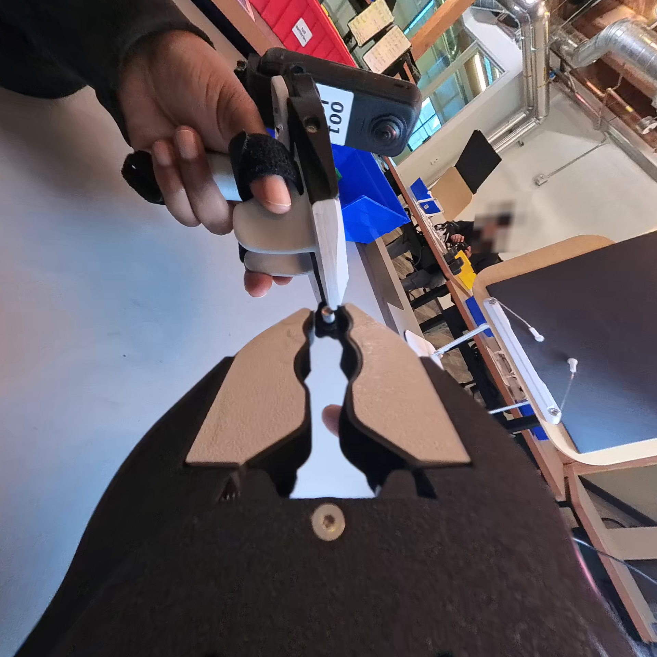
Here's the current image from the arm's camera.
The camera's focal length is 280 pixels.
1. Find the distance between the point at (455, 127) and the camera.
about 4.42 m
2. farther from camera: the point at (180, 379) than the point at (364, 1)? Write 1 for yes and 0 for no.
0
3. how far the point at (455, 127) from the point at (203, 285)
about 5.69 m
